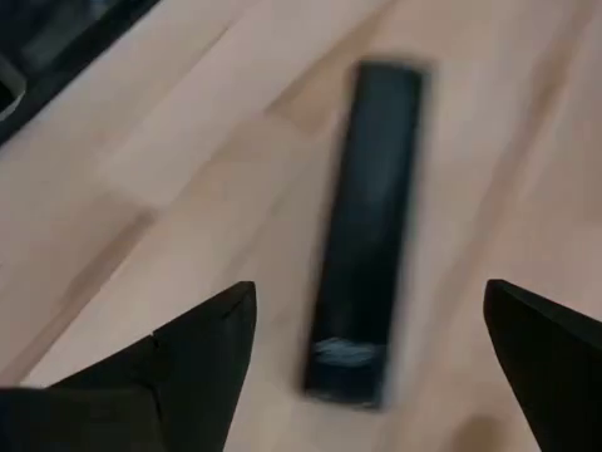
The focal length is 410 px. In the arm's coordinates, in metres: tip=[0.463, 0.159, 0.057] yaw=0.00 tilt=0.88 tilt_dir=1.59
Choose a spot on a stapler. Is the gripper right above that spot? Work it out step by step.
Stapler: pixel (368, 227)
Spot straight below the gripper: (372, 319)
Offset right in the image ≈ -0.001 m
Offset up in the image ≈ 0.029 m
Image right, in the arm's axes = (cos(yaw), sin(yaw)) = (cos(0.00), sin(0.00)) = (1.000, 0.000)
Image up, in the arm's axes = (-sin(yaw), cos(yaw)) = (0.000, 1.000)
Move = offset right × image right + offset up × image up = -0.001 × (1.000, 0.000) + 0.029 × (0.000, 1.000) = (-0.001, 0.029) m
Target = tip + move = (0.463, 0.159) + (-0.001, 0.029) = (0.462, 0.188) m
Distance to move = √((-0.001)² + 0.029²) = 0.029 m
Lined up (within 0.02 m)? 0.029 ≥ 0.02, so no
